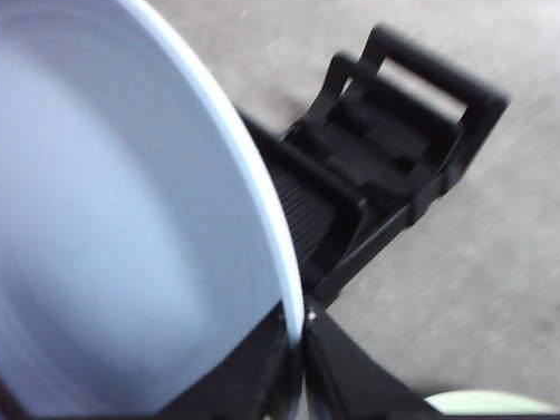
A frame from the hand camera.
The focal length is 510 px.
3D distance between the rack seen at x=399, y=127 and the blue plate seen at x=77, y=227	27 cm.
depth reading for the blue plate seen at x=77, y=227	16 cm.
camera range to the rack seen at x=399, y=127	37 cm.
which nearer the spot at pixel x=444, y=201 or the spot at pixel x=286, y=325	The spot at pixel x=286, y=325.
